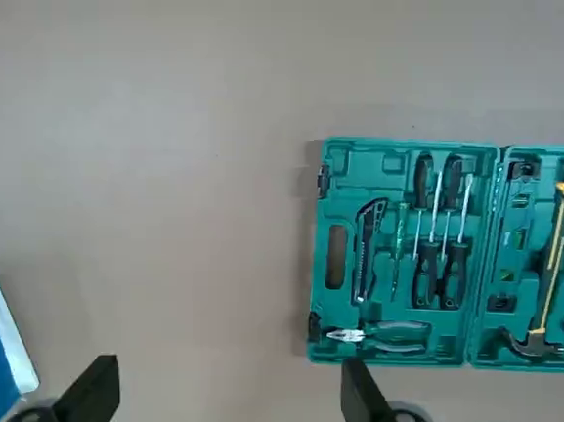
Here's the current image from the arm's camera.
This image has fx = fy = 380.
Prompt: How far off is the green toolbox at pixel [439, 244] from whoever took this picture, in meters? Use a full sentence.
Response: Measured from the camera, the green toolbox at pixel [439, 244] is 0.573 m away.

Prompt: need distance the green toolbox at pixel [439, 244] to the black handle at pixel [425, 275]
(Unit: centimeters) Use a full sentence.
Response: The straight-line distance between the green toolbox at pixel [439, 244] and the black handle at pixel [425, 275] is 5.2 cm.

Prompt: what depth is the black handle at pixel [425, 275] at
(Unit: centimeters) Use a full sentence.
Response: The distance between the lens and the black handle at pixel [425, 275] is 58.3 cm.

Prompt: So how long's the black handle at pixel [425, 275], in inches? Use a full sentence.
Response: Based on the photo, the length of the black handle at pixel [425, 275] is estimated at 4.1 in.

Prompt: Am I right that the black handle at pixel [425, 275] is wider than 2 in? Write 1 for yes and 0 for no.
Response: 0

